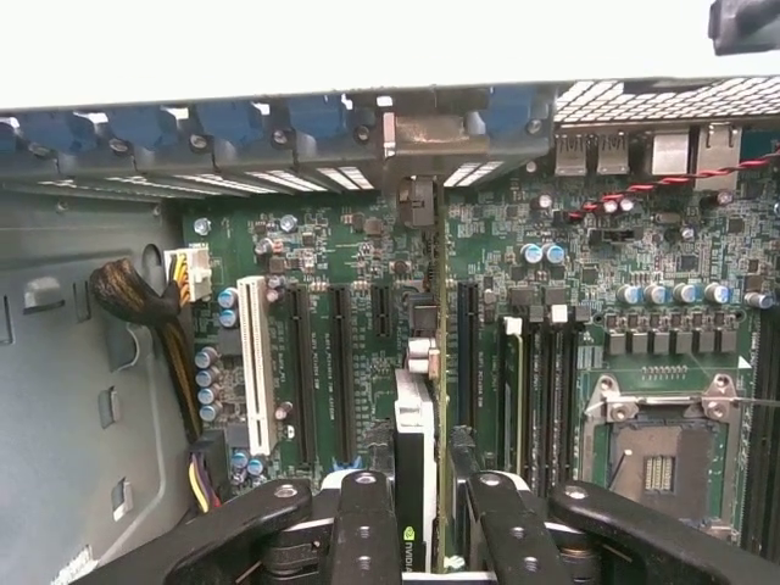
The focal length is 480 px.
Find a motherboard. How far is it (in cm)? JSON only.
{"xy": [600, 344], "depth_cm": 23.2}
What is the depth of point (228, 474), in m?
0.24
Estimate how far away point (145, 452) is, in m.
0.21
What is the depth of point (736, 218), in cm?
22.1
